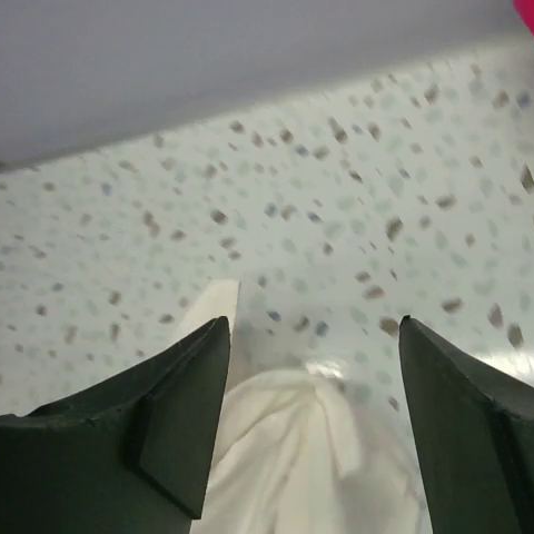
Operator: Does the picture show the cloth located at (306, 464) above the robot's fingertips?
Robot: No.
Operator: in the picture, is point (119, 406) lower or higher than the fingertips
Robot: In the picture, point (119, 406) appears lower than the fingertips.
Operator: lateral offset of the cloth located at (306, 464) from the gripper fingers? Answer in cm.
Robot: The lateral move that lines the hand up with the cloth located at (306, 464) is 0.9 cm to the left.
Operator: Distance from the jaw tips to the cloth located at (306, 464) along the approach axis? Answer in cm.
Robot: The cloth located at (306, 464) lies ahead of the gripper tips, along the gripper axis, by 4.5 cm.
